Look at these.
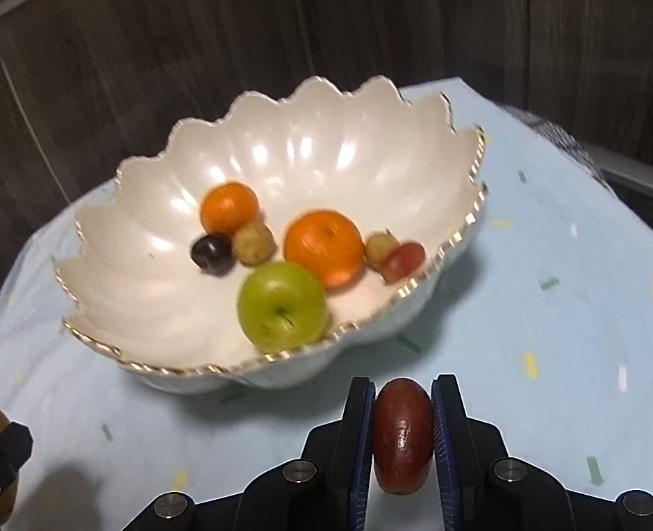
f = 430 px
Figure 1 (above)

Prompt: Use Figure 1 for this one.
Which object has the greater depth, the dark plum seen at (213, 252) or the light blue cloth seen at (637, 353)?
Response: the dark plum

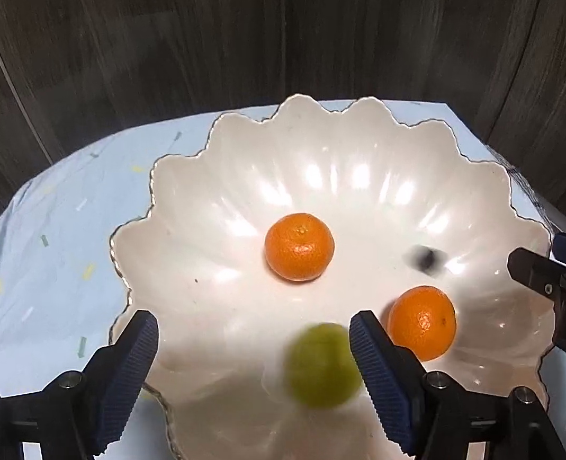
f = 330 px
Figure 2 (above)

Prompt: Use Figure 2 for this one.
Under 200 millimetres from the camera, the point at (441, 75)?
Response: no

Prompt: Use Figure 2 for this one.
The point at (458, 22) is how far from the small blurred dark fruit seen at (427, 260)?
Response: 312 millimetres

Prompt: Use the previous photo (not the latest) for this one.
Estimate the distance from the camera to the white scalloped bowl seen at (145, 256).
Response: 313 millimetres

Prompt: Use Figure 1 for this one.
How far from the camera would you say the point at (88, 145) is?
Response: 487 millimetres

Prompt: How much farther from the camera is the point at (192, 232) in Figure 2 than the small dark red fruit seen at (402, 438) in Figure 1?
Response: 120 millimetres

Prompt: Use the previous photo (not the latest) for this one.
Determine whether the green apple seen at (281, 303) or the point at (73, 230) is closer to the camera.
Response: the green apple seen at (281, 303)

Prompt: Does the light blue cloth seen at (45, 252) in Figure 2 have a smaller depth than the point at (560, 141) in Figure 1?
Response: yes

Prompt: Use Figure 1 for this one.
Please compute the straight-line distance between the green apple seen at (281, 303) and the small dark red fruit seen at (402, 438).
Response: 118 millimetres

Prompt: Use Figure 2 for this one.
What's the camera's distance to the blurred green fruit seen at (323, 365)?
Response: 186 millimetres

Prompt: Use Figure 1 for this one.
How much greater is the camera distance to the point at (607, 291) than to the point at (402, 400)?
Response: 104 millimetres

